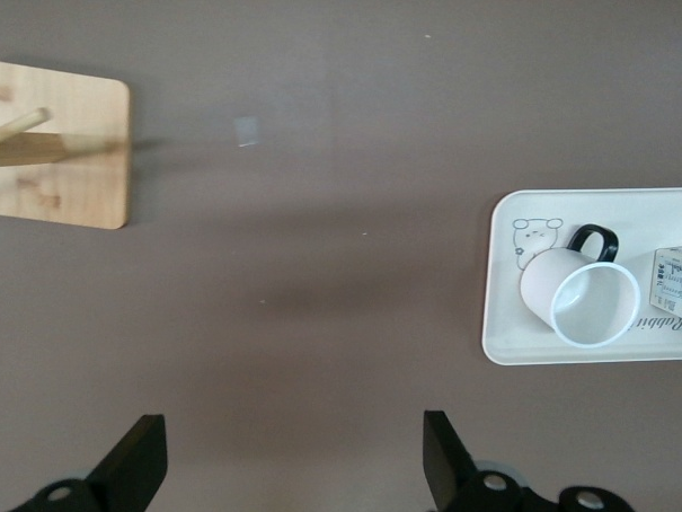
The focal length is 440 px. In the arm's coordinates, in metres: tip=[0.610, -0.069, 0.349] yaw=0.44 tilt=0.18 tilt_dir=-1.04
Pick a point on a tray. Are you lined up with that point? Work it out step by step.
Tray: at (502, 321)
Where the gripper would land: (310, 229)
Offset right in the picture ≈ 0.234 m
Offset up in the picture ≈ -0.122 m
Picture right, in the arm's axes = (cos(yaw), sin(yaw)) = (cos(0.44), sin(0.44)) = (0.905, 0.426)
Picture up, in the arm's axes = (-sin(yaw), cos(yaw)) = (-0.426, 0.905)
Move = offset right × picture right + offset up × picture up = 0.234 × (0.905, 0.426) + (-0.122) × (-0.426, 0.905) = (0.264, -0.011) m
Goal = tip + move = (0.610, -0.069) + (0.264, -0.011) = (0.874, -0.080) m
Distance to move = √(0.264² + (-0.011)²) = 0.264 m
Lined up (within 0.02 m)? 0.264 ≥ 0.02, so no
